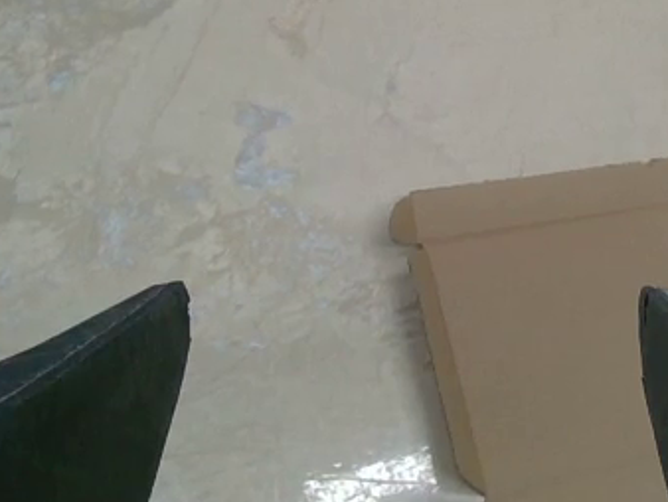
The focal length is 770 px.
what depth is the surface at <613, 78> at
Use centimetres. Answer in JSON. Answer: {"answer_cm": 47.7}
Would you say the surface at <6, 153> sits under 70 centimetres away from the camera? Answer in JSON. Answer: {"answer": true}
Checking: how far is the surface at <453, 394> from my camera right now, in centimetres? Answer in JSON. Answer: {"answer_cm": 38.8}
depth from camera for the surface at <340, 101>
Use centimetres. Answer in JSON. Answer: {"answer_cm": 45.5}
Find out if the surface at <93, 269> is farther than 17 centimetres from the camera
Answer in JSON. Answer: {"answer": true}
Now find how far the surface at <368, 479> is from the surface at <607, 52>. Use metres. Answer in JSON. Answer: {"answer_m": 0.311}
